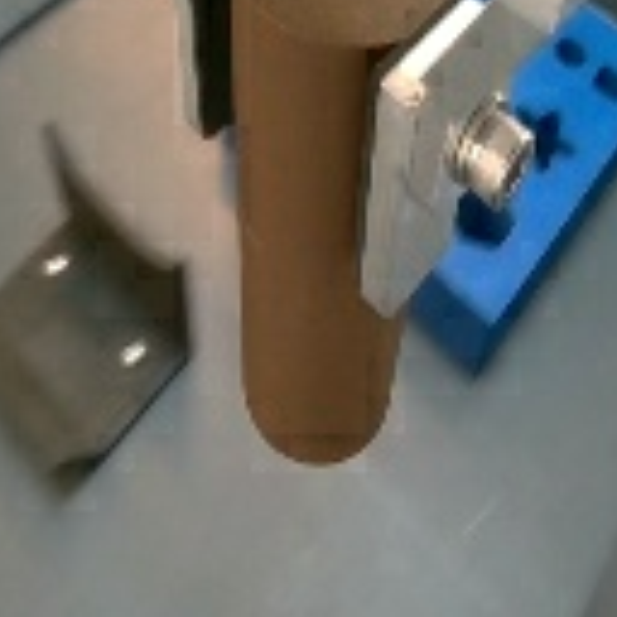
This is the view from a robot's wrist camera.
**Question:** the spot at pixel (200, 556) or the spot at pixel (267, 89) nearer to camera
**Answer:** the spot at pixel (267, 89)

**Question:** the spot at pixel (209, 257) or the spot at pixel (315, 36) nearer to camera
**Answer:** the spot at pixel (315, 36)

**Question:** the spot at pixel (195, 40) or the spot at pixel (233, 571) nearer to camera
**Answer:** the spot at pixel (195, 40)

